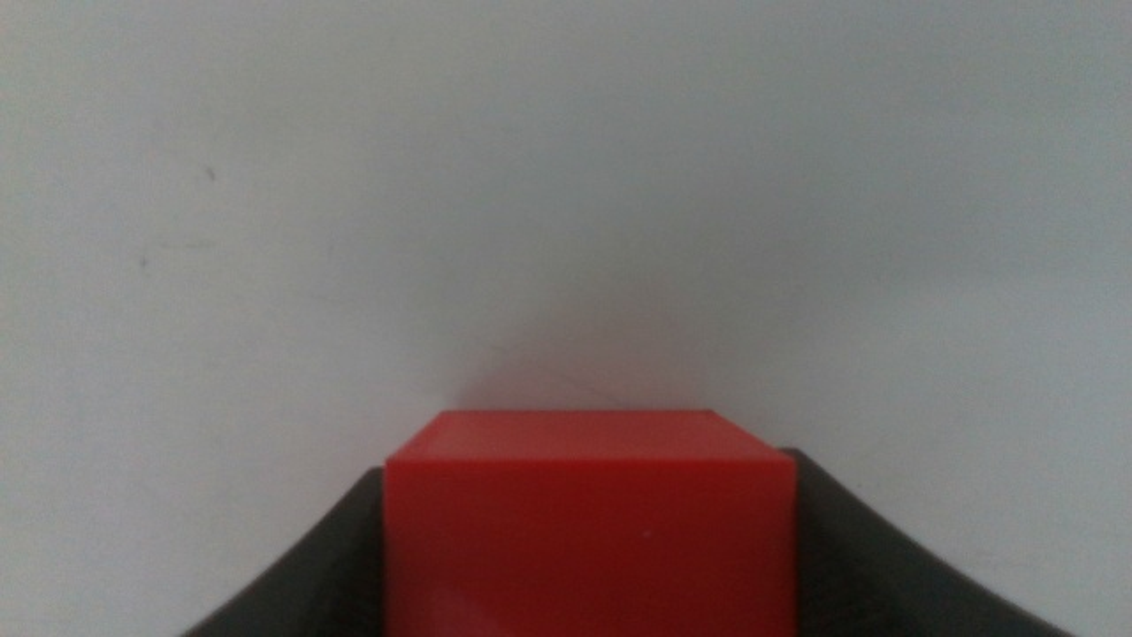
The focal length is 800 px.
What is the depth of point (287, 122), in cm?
15.6
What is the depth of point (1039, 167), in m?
0.167
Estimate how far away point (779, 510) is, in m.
0.106
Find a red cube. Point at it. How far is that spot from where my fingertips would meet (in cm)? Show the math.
Where the fingertips would meet: pixel (592, 527), depth ≈ 11.9 cm
Red cube: pixel (588, 522), depth ≈ 10.8 cm
Ahead = object depth − fingertip depth = 10.8 − 11.9 = -1.1 cm
Right of the fingertips ≈ -0.1 cm
Down from the fingertips ≈ -0.4 cm
Straight-line distance = √(ahead² + right² + down²) = √((-1.1)² + (-0.1)² + (-0.4)²) = 1.2 cm
